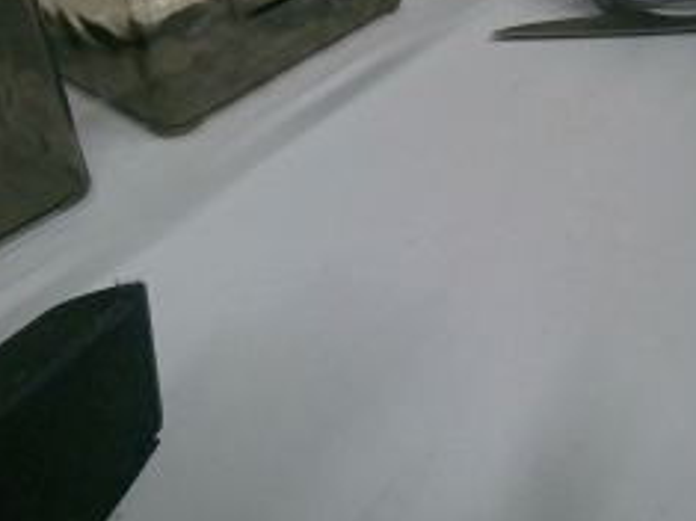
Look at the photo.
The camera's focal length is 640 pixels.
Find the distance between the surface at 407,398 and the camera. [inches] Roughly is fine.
It's 6 inches away.
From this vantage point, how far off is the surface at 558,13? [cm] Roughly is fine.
The depth is 31 centimetres.
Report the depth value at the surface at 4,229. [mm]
That's 191 millimetres.
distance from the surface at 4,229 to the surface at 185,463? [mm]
About 92 millimetres.
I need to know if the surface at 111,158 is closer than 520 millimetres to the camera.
yep
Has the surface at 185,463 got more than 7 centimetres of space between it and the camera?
yep
